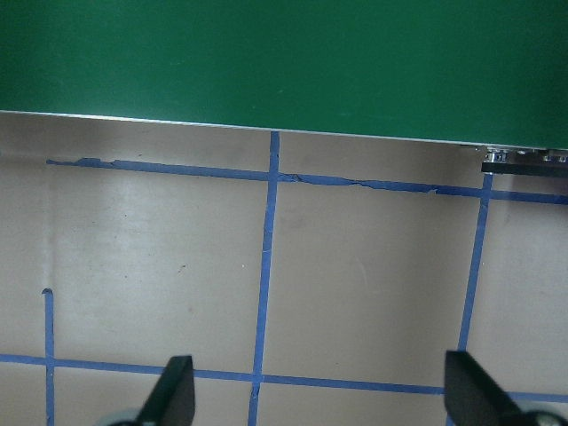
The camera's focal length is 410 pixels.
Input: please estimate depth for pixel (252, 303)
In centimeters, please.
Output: Maybe 47.8 centimeters.
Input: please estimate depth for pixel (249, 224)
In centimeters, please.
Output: Maybe 46.5 centimeters.
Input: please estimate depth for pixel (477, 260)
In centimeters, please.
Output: Maybe 47.1 centimeters.
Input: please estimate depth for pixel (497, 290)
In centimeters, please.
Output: Maybe 47.7 centimeters.
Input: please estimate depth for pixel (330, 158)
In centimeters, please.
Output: Maybe 45.4 centimeters.
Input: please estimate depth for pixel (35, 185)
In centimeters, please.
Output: Maybe 45.8 centimeters.
